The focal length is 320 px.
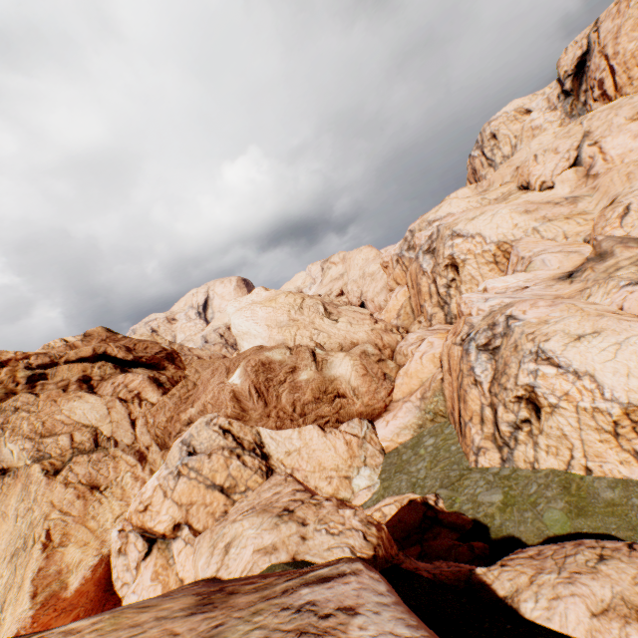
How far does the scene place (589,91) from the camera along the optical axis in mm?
69312

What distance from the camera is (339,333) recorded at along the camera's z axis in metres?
38.6

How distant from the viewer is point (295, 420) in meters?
29.5

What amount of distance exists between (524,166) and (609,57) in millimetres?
41224

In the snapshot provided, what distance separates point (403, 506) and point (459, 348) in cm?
1136

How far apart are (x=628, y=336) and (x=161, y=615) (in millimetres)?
19689

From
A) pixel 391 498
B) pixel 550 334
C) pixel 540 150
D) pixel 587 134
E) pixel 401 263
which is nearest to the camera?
pixel 550 334

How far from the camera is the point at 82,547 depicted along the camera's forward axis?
23953mm

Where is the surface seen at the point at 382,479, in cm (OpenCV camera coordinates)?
(493, 1253, 2483)

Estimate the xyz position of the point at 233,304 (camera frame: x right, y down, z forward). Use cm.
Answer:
(-1296, -220, 4850)

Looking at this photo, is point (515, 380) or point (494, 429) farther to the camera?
point (494, 429)

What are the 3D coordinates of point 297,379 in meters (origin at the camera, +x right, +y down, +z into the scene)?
(-2.08, 5.85, 30.92)

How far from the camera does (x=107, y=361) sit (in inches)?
1580

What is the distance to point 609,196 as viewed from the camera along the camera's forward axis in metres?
30.6

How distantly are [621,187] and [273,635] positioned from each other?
43.1 m

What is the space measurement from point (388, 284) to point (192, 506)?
181ft

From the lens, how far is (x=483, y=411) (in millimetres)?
19500

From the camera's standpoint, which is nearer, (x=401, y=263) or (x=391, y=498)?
(x=391, y=498)

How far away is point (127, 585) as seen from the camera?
22.9 m

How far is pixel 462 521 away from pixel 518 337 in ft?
33.4

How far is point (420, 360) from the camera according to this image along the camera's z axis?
3209 cm

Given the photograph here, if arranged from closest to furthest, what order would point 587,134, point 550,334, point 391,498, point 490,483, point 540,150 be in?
point 550,334, point 490,483, point 391,498, point 587,134, point 540,150

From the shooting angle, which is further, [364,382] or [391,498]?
[364,382]
